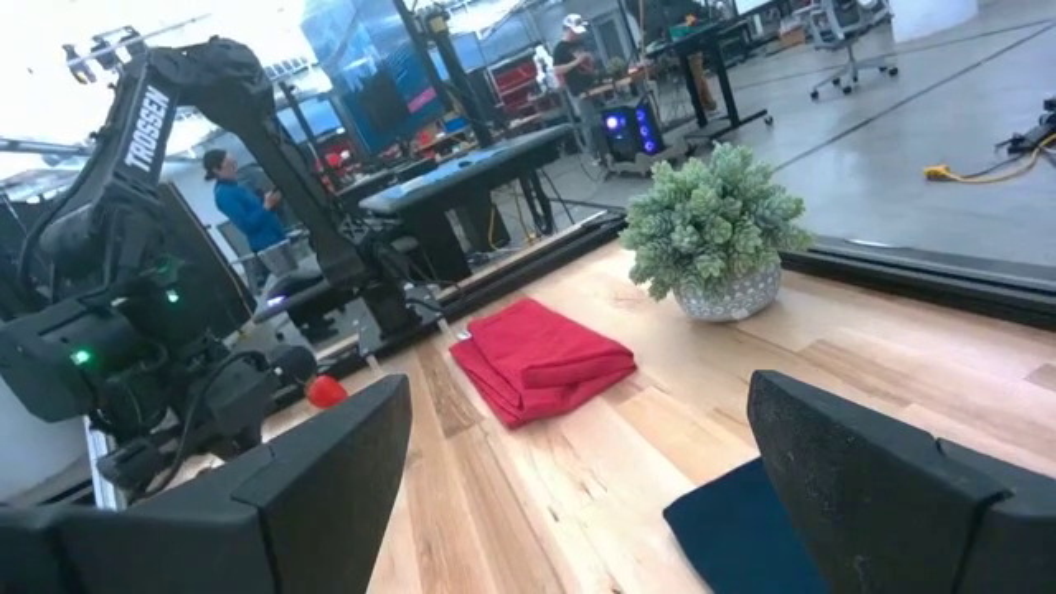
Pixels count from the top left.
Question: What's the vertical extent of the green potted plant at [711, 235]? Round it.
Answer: 14 cm

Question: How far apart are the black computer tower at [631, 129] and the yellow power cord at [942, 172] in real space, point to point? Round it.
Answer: 215 cm

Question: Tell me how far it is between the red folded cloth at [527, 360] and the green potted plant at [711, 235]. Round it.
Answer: 23 cm

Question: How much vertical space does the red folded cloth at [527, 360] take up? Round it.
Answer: 3 cm

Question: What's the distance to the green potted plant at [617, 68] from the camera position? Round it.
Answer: 415 cm

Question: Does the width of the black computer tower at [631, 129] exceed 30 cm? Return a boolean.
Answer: true

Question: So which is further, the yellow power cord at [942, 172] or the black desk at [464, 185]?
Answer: the yellow power cord

